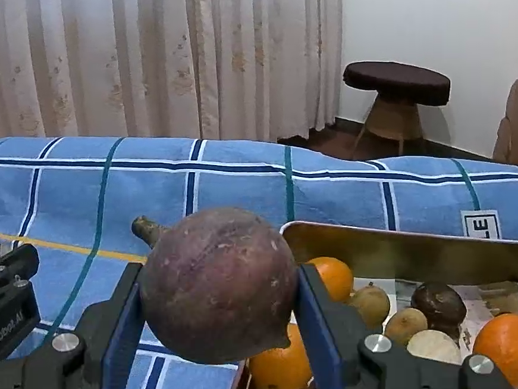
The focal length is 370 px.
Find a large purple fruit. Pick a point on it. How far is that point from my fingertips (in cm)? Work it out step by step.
Where the fingertips would meet: at (221, 278), depth ≈ 12.9 cm
Large purple fruit: at (219, 295), depth ≈ 9.5 cm
Forward = object depth - fingertip depth = 9.5 - 12.9 = -3.4 cm
Right of the fingertips ≈ -0.1 cm
Down from the fingertips ≈ -0.5 cm
Total distance = √(forward² + right² + down²) = √((-3.4)² + (-0.1)² + (-0.5)²) = 3.4 cm
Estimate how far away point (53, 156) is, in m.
0.328
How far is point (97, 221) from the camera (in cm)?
29.4
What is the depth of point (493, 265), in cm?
20.4
